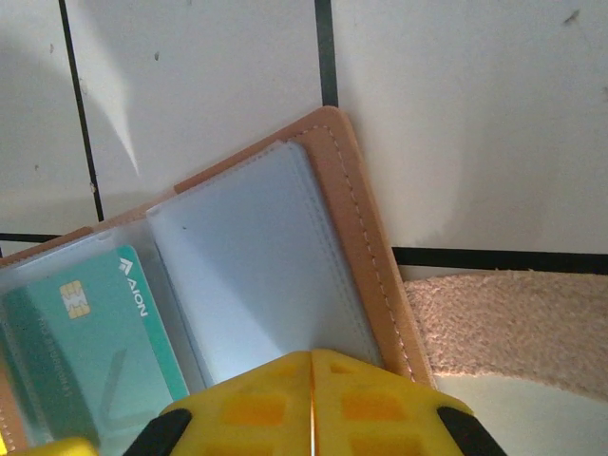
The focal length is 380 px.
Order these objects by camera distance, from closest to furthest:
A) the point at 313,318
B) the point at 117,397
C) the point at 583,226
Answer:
the point at 583,226
the point at 313,318
the point at 117,397

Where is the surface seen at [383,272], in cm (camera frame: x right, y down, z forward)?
(1.7, 0.9, 8.2)

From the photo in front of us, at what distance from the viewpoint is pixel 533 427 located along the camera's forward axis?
7.5 cm

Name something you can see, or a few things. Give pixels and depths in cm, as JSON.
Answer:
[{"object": "teal card", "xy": [86, 332], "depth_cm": 11.7}]

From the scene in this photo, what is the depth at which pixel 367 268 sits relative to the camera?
0.084m

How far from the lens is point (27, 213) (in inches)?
6.74

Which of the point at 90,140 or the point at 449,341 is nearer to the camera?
the point at 449,341

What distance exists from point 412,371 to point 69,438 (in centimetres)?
10.6

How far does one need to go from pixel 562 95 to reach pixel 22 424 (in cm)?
18.3

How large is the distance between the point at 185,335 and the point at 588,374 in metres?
0.098

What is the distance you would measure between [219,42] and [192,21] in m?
0.012

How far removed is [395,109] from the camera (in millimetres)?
77

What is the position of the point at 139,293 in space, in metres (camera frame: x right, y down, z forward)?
(-0.049, 0.018, 0.111)

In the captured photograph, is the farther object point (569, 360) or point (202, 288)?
point (202, 288)

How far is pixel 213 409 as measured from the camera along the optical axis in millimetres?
64

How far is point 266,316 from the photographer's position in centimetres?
9.8

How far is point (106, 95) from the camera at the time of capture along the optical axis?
12.5cm

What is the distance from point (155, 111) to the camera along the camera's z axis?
11.4 cm
